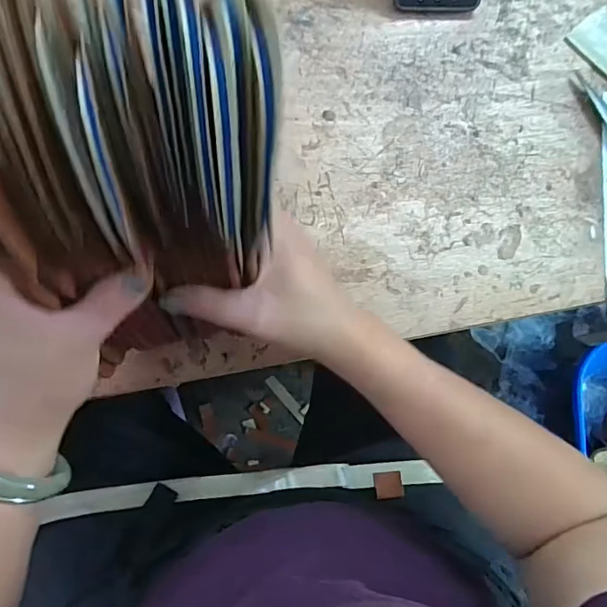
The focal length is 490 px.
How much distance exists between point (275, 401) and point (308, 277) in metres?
0.798

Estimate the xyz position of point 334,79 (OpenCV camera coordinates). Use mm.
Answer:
(29, -192, 453)

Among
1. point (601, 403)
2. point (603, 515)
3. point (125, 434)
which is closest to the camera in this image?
point (603, 515)

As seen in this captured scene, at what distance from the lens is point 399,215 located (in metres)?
0.420

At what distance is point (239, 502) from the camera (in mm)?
472

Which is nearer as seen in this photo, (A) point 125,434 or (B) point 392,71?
(B) point 392,71

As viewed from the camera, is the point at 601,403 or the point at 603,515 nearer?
the point at 603,515

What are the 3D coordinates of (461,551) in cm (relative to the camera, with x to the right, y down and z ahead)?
(14.1, 22.1, 41.2)

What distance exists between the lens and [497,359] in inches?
42.98

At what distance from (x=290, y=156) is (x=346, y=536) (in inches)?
12.32

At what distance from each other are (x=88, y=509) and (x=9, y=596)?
0.179 m

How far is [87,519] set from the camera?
1.560 feet

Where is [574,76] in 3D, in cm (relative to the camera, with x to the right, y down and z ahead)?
(24.4, -20.0, 45.8)

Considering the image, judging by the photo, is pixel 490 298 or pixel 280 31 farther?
pixel 280 31

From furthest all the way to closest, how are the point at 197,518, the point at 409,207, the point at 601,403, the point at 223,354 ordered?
the point at 601,403
the point at 197,518
the point at 409,207
the point at 223,354

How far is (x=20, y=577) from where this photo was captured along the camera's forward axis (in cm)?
30.6

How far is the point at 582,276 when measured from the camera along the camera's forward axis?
407mm

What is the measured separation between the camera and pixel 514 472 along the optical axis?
0.310m

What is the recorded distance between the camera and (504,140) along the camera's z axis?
0.441 meters

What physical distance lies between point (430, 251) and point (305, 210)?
108 millimetres

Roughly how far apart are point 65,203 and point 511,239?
1.093ft

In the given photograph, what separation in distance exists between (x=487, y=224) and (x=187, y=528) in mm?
393

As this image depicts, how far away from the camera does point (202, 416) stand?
1.043 meters
